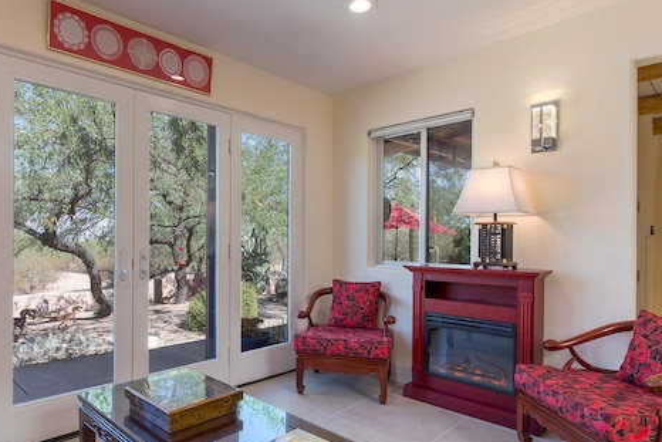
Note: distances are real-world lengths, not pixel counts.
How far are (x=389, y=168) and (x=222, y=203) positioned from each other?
1644 mm

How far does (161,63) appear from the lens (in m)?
2.91

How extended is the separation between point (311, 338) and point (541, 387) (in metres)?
1.61

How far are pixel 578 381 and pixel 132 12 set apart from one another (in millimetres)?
3484

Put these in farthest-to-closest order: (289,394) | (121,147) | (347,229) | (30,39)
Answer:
(347,229) → (289,394) → (121,147) → (30,39)

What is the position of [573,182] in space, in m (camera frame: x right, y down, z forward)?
(1.61, -0.25, 2.94)

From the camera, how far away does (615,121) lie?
2795mm

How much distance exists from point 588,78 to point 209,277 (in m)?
3.03

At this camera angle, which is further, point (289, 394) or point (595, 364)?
point (289, 394)

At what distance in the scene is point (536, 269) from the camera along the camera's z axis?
3062mm

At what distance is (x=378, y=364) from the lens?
318 cm

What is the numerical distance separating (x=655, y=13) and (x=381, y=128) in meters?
1.96

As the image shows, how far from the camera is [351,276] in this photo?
413 centimetres

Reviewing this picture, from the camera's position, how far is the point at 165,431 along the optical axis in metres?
1.60

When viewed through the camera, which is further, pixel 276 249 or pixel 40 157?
pixel 276 249

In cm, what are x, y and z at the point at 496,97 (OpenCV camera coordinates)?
(123, -93, 328)

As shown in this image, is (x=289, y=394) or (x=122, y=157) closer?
(x=122, y=157)

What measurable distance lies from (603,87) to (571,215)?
832 millimetres

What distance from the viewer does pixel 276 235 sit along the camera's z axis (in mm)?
3836

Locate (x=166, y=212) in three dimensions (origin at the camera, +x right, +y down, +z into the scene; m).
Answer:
(-1.23, -0.06, 3.03)

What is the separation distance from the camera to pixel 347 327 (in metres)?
3.66

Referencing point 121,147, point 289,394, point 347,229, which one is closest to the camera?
point 121,147

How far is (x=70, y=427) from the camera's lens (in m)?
2.47
